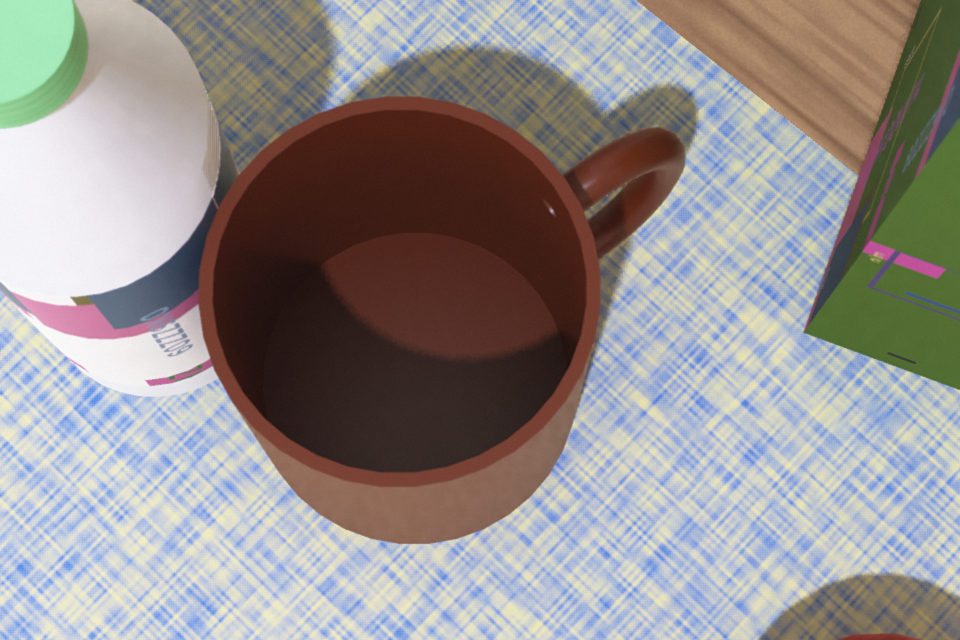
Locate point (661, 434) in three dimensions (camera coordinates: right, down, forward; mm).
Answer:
(47, 30, 520)

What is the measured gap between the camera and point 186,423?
1.710 ft

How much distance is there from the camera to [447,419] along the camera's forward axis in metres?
0.517

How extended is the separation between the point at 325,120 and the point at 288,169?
18 mm

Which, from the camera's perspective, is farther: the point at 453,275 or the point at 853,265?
the point at 453,275

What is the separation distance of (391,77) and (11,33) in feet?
0.673

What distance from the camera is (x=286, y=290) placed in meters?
0.516

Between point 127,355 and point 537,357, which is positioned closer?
point 127,355

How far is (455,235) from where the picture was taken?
1.726 feet

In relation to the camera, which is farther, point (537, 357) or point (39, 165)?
point (537, 357)

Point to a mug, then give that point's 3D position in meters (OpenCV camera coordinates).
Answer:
(417, 306), at (-0.016, -0.004, 0.524)

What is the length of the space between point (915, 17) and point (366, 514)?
0.208 meters

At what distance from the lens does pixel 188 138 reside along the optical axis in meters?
0.396

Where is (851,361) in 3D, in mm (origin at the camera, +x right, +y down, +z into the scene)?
(98, 11, 525)

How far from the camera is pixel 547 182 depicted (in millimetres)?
430

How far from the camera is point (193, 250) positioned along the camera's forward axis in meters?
0.424

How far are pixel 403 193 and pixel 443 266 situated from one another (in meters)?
0.039

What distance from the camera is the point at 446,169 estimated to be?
0.470 meters
